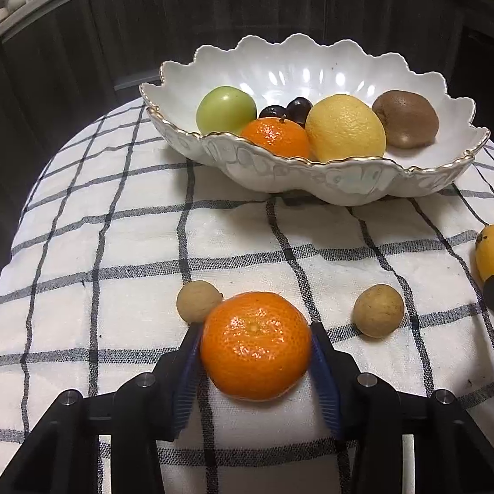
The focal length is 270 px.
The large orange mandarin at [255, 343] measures 4 cm across.
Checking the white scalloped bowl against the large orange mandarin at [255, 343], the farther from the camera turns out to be the white scalloped bowl.
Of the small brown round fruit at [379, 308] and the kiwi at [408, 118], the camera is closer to the small brown round fruit.
